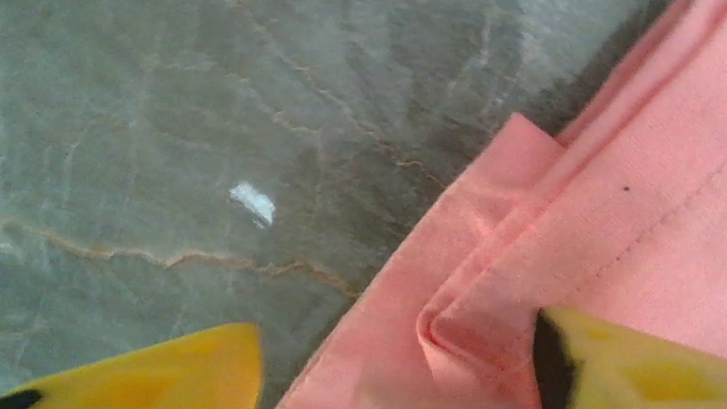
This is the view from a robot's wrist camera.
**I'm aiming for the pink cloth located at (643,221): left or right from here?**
right

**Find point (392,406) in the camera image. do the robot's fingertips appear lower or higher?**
higher

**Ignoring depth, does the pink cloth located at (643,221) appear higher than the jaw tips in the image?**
yes

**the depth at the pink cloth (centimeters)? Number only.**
9.6

